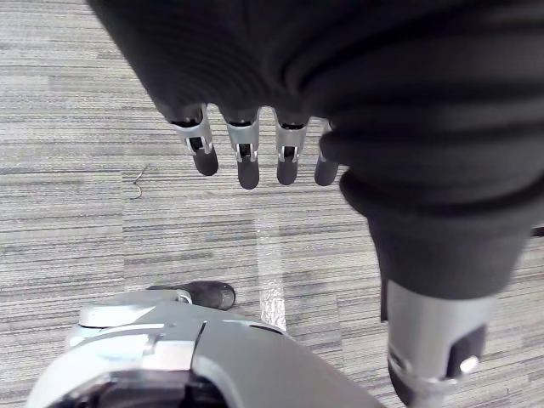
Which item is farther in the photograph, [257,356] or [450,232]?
[257,356]

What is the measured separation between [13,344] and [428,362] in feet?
2.275

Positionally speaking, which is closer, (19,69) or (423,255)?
(423,255)

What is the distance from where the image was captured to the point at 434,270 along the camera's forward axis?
63 millimetres

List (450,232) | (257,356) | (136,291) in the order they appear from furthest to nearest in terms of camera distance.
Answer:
(136,291) → (257,356) → (450,232)

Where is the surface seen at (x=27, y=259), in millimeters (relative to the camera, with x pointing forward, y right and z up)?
(487, -478, -91)

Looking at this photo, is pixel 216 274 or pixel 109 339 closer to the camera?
pixel 109 339

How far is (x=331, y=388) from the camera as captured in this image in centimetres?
11.2

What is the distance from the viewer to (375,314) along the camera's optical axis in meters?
0.631

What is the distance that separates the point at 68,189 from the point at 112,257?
160mm

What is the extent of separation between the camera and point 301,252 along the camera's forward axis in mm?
604

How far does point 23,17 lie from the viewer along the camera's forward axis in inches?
20.25

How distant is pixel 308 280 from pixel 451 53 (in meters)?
0.591

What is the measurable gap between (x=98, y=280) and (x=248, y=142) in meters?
0.514

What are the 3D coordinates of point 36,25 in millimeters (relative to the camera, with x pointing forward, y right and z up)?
(520, -501, 385)

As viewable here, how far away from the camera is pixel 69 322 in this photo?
489 mm

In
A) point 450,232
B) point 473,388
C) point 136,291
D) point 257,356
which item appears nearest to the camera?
point 450,232

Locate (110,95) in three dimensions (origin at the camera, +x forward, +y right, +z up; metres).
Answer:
(0.540, -0.354, 0.244)

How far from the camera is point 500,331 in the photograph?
72.4cm

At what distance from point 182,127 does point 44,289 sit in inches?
22.26

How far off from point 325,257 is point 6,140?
27.52 inches

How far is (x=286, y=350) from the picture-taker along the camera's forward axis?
0.130 metres

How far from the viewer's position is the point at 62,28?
1.742ft
